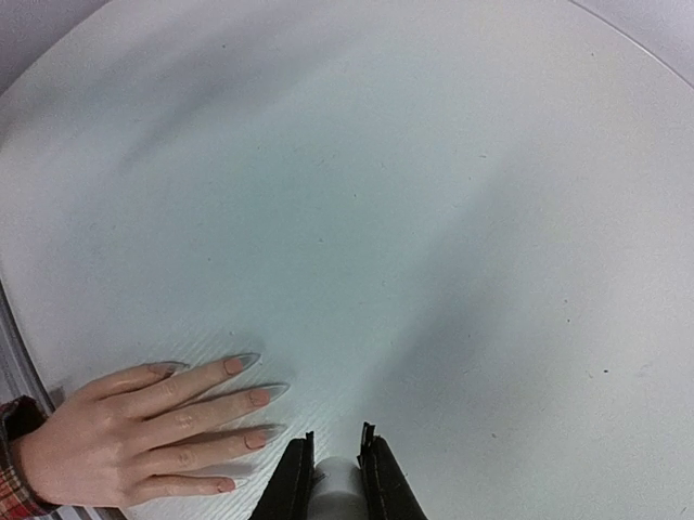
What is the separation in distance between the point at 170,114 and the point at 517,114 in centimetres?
31.0

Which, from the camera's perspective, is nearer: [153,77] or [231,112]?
[231,112]

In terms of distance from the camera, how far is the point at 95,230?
0.883ft

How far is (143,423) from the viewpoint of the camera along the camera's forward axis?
18.4cm

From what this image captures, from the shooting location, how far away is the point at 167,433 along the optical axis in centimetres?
18.2

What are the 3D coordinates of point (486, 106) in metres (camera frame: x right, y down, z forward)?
(0.124, -0.131, 0.281)

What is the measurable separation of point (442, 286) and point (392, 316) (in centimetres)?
3.8

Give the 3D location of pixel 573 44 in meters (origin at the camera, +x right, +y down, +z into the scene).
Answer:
(0.260, -0.241, 0.311)

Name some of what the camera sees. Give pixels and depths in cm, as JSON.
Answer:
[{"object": "white cap", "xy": [336, 476], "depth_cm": 7.8}]

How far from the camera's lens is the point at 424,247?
0.793 ft

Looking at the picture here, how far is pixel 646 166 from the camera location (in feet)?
0.83

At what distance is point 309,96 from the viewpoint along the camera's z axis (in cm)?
29.5

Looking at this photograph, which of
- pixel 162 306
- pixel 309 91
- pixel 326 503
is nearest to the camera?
pixel 326 503

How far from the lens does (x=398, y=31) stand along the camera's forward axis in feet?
1.06

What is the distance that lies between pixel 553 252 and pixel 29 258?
0.44 m

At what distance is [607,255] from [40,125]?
1.952 feet

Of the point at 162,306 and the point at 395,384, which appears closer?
the point at 395,384

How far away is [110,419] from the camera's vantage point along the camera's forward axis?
0.18 metres
